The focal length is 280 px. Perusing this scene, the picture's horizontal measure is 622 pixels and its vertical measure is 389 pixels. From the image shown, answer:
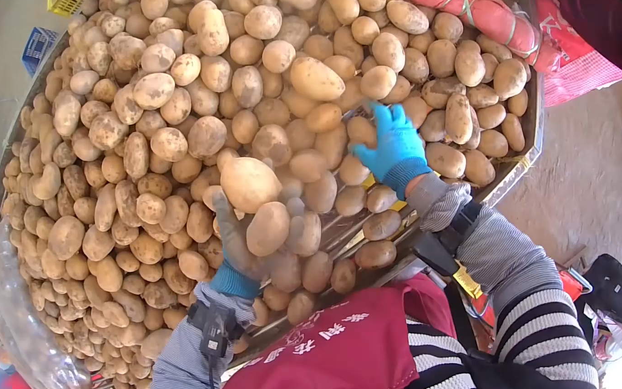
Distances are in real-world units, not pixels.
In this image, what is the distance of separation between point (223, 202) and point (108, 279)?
1.073ft

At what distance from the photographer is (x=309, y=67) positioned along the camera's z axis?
378 millimetres

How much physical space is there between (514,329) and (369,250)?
0.289m

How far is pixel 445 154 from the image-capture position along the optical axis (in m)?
0.429

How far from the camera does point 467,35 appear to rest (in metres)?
0.429

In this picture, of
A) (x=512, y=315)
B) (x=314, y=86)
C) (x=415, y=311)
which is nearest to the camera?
(x=512, y=315)

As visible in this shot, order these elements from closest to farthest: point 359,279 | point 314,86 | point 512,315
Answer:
point 512,315
point 314,86
point 359,279

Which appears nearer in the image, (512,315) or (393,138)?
(512,315)

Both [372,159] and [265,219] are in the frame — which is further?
[372,159]

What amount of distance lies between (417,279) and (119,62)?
25.41 inches

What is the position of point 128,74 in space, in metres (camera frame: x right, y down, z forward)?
(-0.342, -0.215, 0.405)

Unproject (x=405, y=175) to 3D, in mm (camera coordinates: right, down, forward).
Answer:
(125, -23, 355)

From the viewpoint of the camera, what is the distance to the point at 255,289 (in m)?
0.381

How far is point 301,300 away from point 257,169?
0.879 feet

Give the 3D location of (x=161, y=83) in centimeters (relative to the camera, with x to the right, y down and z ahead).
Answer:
(-22.1, -15.9, 34.5)

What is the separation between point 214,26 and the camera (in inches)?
14.16

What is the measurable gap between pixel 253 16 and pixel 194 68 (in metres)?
0.123

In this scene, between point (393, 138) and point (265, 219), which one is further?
point (393, 138)

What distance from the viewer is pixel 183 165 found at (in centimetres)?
43.4

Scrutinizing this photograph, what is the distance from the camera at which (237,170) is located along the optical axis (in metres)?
0.346

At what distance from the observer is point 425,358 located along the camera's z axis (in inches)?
8.30

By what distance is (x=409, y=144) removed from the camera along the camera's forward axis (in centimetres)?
36.9

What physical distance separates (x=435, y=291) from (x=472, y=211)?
175 mm
